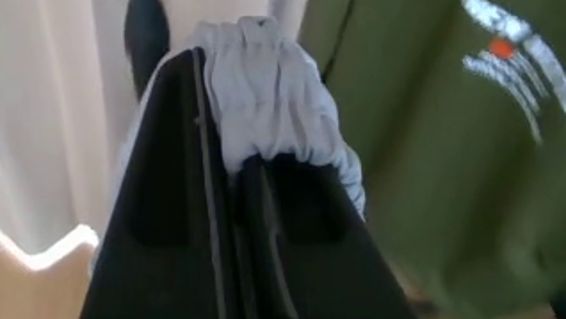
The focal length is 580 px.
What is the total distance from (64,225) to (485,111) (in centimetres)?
82.8

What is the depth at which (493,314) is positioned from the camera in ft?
2.327

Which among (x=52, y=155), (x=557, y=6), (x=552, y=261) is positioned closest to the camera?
(x=557, y=6)

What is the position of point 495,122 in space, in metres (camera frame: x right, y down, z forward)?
(0.174, -0.033, 0.529)

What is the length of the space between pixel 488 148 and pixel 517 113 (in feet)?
0.168

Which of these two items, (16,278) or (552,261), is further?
(16,278)

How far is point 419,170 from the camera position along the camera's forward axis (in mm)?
631

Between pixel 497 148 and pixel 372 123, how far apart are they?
14.5cm

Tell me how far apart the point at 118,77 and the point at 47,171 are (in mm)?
302

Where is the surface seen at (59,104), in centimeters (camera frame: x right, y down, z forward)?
(-31.8, -7.6, 78.2)

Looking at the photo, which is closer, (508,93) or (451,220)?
(508,93)

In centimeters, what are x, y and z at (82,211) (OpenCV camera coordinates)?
(-37.8, 10.0, 106.1)

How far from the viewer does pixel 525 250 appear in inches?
22.85

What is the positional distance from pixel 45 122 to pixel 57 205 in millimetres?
262

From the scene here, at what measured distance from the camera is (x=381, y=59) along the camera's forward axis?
58.0cm

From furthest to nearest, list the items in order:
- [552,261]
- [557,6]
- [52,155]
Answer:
[52,155] → [552,261] → [557,6]

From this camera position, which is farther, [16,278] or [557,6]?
[16,278]

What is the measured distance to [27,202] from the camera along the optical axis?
95.5 cm

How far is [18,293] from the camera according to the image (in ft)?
3.557

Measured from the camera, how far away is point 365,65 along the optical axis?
594 millimetres

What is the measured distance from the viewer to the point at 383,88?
1.996ft

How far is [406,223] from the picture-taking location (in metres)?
0.699

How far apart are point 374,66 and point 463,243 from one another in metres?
0.212
